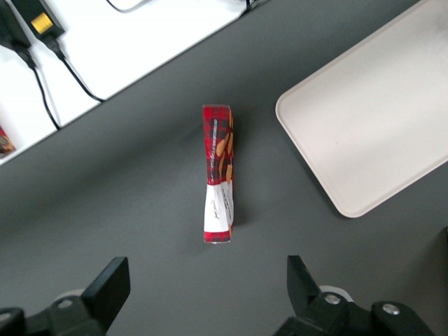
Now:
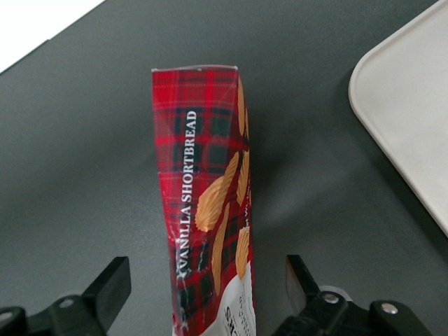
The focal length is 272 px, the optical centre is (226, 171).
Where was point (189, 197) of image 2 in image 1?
[214, 144]
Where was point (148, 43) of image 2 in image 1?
[189, 83]
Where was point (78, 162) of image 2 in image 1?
[154, 135]
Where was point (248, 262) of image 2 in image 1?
[231, 179]
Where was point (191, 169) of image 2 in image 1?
[215, 136]
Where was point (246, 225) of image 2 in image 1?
[230, 164]
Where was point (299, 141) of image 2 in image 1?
[254, 130]
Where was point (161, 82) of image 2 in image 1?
[206, 110]
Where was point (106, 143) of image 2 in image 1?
[168, 127]
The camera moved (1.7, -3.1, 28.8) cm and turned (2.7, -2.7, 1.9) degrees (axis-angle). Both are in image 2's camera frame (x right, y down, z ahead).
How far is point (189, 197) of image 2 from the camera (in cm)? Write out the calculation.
Match in image 1: (214, 144)
Lens distortion: small
With the camera's turn undone = (214, 144) rotated by (-2.7, 2.7, -1.9) degrees = (226, 157)
Disparity in y = 157 − 197 = -40 px
Pixels from centre = 157 − 171 = -14 px
Depth = (focal length × move down − pixels from centre × move ahead) / disparity = (272 × (-3.1) − (-14) × 28.8) / (-40) = (-843.2 − (-403.2)) / (-40) = -440 / (-40) = 11.0 cm
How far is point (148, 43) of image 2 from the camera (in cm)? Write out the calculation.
Match in image 1: (189, 83)
Lens distortion: small
With the camera's turn undone = (189, 83) rotated by (-2.7, 2.7, -1.9) degrees = (200, 98)
Disparity in y = 98 − 43 = 55 px
Pixels from centre = 98 − 171 = -73 px
Depth = (focal length × move down − pixels from centre × move ahead) / disparity = (272 × (-3.1) − (-73) × 28.8) / 55 = (-843.2 − (-2102.4)) / 55 = 1259.2 / 55 = 22.9 cm
